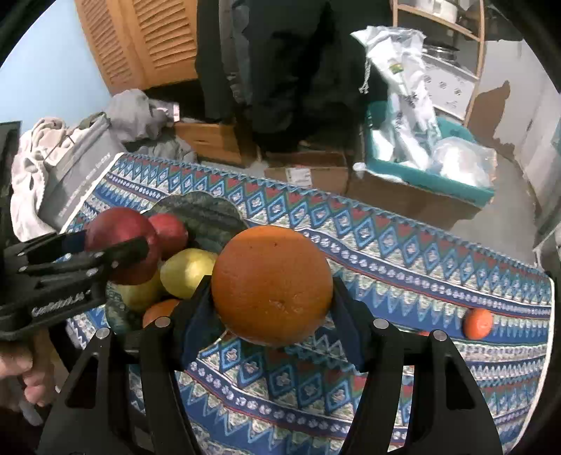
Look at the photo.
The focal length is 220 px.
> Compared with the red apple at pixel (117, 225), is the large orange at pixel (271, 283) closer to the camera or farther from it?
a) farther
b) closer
b
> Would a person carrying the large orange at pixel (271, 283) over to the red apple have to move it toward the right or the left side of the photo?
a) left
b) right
a
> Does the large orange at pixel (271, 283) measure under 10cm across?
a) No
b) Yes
b
